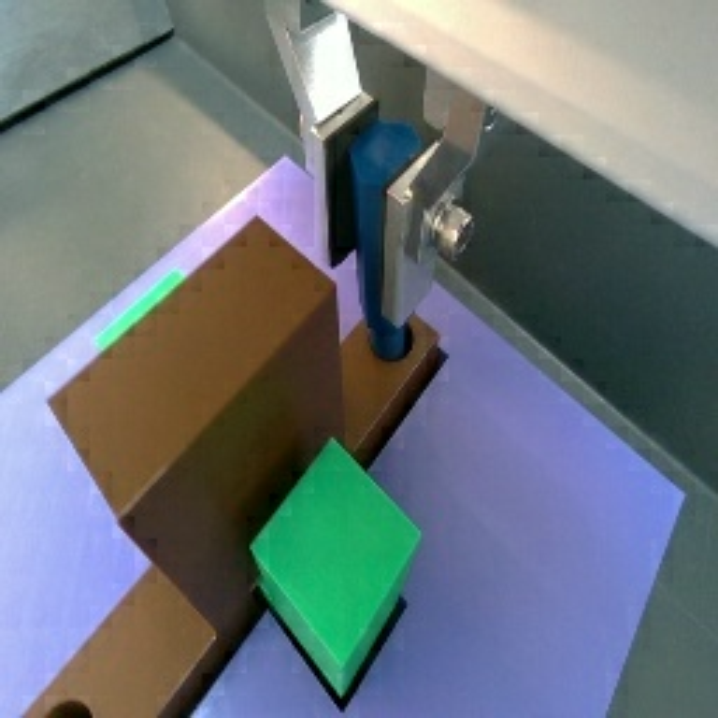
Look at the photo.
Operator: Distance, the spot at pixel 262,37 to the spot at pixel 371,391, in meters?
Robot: Around 0.26 metres
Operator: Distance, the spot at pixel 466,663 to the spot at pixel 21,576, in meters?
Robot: Around 0.15 metres
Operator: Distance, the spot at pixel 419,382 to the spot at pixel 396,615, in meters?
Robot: Around 0.07 metres
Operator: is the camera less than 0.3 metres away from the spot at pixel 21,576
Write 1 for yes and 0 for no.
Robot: 1
